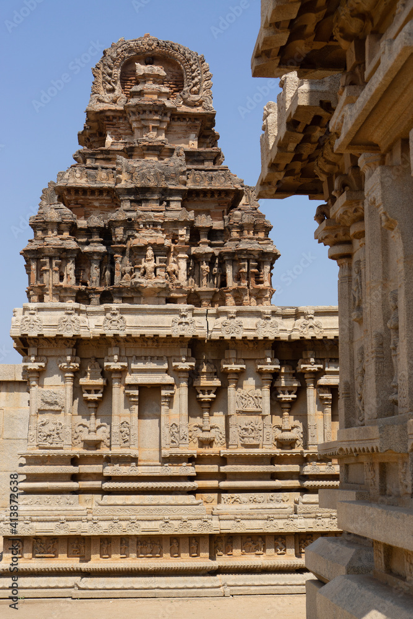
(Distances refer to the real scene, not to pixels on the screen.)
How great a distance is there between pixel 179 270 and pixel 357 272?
15.1 meters

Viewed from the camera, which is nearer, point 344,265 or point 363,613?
point 363,613

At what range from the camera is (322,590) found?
265 inches

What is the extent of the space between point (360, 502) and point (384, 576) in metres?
0.65

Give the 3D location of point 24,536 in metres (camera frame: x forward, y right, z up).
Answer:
(15.51, -4.02, -5.03)

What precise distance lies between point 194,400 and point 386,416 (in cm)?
1113

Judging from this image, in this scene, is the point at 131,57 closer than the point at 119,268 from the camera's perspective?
No

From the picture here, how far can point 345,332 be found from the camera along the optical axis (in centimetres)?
823

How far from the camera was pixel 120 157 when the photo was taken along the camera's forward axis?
2447cm

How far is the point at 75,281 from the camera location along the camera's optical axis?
78.8 feet

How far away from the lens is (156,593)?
14891 millimetres

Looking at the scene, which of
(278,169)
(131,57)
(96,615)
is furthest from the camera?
(131,57)

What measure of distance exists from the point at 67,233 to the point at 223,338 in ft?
30.7

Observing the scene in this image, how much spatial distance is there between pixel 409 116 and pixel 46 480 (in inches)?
515

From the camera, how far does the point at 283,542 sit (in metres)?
16.0

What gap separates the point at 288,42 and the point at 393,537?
16.7ft

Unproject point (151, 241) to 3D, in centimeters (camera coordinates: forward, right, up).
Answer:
(2125, -167, 207)

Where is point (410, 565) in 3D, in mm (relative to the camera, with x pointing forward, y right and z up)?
(5426, 1579, -1978)

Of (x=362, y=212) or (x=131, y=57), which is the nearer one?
(x=362, y=212)

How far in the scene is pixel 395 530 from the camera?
5.25 meters

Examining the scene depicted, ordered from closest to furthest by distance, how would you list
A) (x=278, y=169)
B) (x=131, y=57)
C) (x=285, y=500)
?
(x=278, y=169)
(x=285, y=500)
(x=131, y=57)

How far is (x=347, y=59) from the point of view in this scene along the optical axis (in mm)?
7332

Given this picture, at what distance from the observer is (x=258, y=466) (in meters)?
16.6
